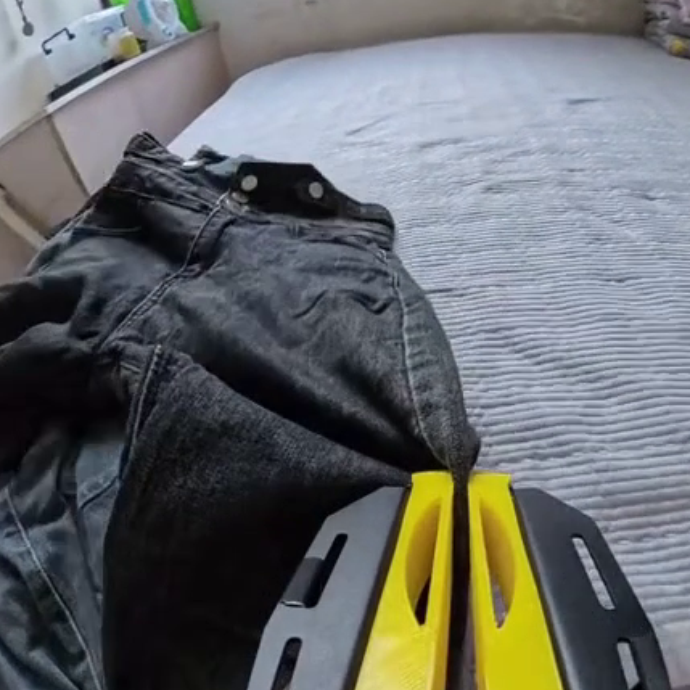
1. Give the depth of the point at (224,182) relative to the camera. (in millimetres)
599 millimetres
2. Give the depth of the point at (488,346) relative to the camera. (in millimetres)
408 millimetres
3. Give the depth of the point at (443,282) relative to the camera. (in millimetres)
498 millimetres
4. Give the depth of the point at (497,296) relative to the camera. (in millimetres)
459 millimetres
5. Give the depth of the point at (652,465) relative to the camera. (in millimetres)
274 millimetres
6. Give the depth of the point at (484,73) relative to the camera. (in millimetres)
1205 millimetres
